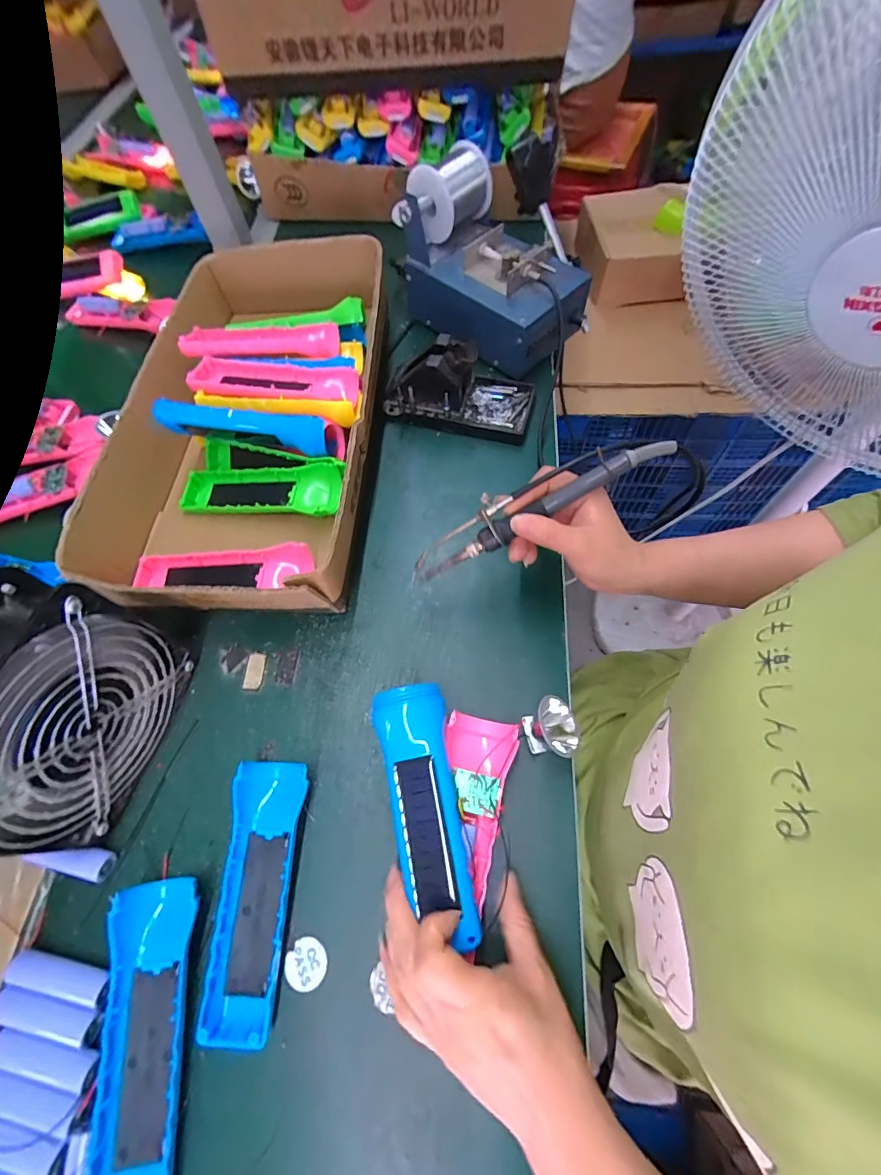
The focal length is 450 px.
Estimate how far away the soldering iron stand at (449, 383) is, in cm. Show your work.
Opposite edges: (393, 377), (533, 404)
Actual size across the line of sight ~ 15.0 cm
Size in the image = sqrt((533 - 393)**2 + (404 - 377)**2) = 143 px
Depth = focal length * actual size / size in the image = 450 * 15.0 / 143 = 47.2 cm
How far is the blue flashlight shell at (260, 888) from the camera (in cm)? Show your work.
Opposite edges: (274, 762), (231, 1051)
Actual size across the line of sight ~ 19.8 cm
Size in the image = sqrt((274 - 231)**2 + (1051 - 762)**2) = 292 px
Depth = focal length * actual size / size in the image = 450 * 19.8 / 292 = 30.5 cm
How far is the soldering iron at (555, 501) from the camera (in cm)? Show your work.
Opposite edges: (414, 569), (671, 440)
Actual size across the line of sight ~ 21.2 cm
Size in the image = sqrt((671 - 414)**2 + (569 - 440)**2) = 288 px
Depth = focal length * actual size / size in the image = 450 * 21.2 / 288 = 33.1 cm
